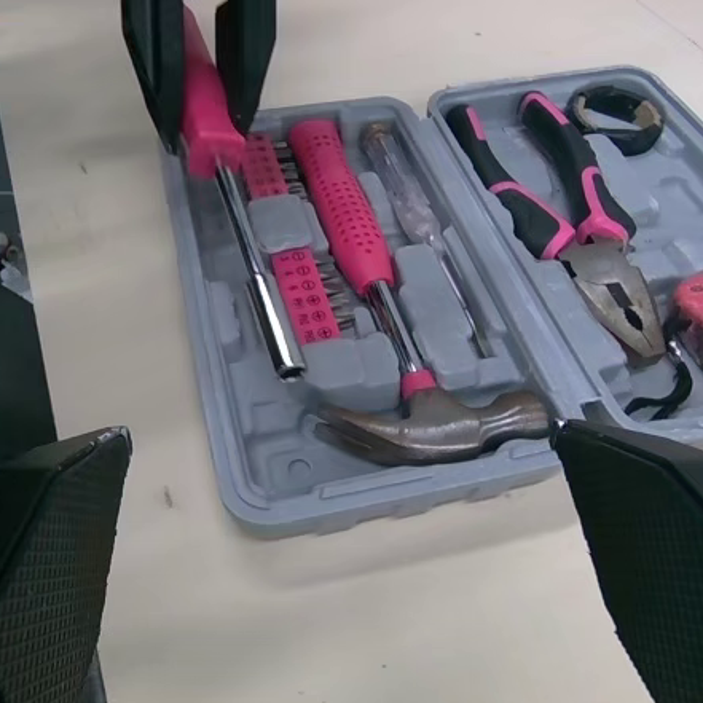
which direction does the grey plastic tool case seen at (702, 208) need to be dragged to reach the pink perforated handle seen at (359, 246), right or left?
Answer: Left
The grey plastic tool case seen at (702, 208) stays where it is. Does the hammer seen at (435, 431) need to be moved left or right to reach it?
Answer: Right
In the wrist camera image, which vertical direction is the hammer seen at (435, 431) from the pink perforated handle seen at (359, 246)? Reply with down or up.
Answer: Down
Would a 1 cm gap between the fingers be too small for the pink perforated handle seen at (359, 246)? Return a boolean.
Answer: True
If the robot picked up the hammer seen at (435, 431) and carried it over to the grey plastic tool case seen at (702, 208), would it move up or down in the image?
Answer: Up
